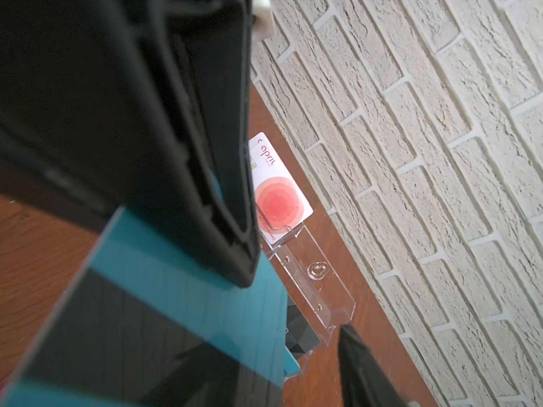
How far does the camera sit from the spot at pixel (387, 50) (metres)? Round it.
0.42 metres
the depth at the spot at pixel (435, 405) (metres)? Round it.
0.53 metres
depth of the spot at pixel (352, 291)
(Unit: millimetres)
477 millimetres
